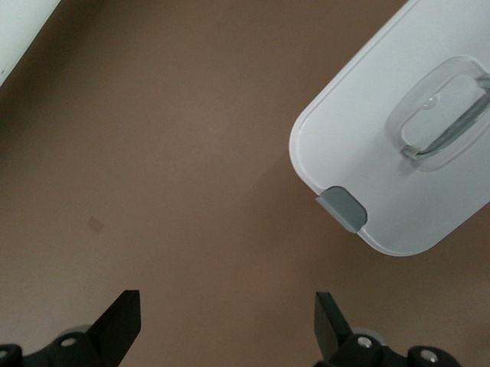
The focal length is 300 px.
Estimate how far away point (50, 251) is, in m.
0.569
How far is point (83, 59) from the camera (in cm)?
48.4
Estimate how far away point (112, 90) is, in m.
0.492
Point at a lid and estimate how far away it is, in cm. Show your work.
Position in the image: (383, 183)
Edges: (389, 20), (389, 254)
Span in the image = 254 - 20 = 234 px
Actual span ≈ 26.9 cm
Depth = focal length × actual span / span in the image = 300 × 26.9 / 234 = 34.5 cm
